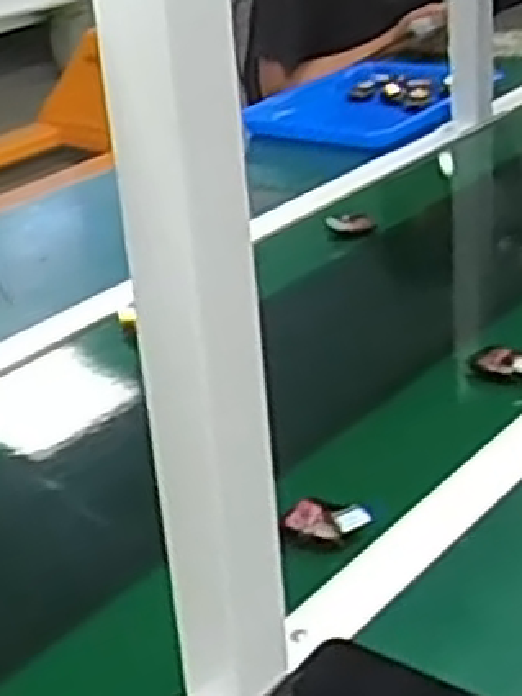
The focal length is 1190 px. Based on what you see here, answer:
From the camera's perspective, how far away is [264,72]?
6.034 feet

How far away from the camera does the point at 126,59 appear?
18.38 inches

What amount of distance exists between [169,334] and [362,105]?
1056 millimetres

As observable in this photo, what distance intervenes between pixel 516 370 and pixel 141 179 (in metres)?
0.468

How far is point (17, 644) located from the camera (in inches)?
36.50

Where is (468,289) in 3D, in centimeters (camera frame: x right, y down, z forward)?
(26.5, -7.6, 152.5)

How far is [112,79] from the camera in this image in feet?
1.570

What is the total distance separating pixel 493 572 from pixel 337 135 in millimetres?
870

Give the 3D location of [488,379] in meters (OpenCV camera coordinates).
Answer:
(0.170, 0.023, 0.894)

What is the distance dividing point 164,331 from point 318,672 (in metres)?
0.222

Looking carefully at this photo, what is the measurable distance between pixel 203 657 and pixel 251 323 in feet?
0.577

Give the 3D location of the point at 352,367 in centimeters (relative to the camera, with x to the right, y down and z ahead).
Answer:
(15.0, 3.2, 196.2)

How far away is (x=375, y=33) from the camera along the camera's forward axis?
1.749m

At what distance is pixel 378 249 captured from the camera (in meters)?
1.820

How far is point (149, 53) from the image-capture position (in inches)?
18.05

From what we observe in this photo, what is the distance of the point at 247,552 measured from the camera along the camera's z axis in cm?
56.7

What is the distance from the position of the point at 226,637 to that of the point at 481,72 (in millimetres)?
968

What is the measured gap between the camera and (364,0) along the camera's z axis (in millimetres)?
1751
